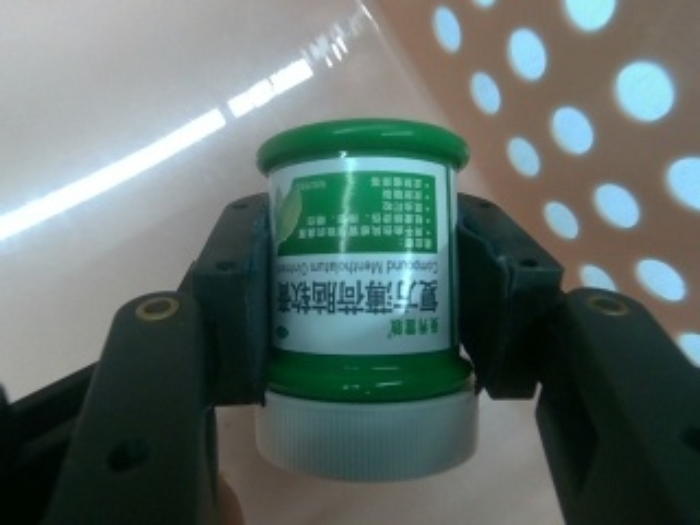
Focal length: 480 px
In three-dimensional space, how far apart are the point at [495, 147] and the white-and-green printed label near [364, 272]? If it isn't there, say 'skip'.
~52 mm
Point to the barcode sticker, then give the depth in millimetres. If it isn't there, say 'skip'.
skip
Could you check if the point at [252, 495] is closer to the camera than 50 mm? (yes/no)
no
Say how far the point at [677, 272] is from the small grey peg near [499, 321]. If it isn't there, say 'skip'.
skip
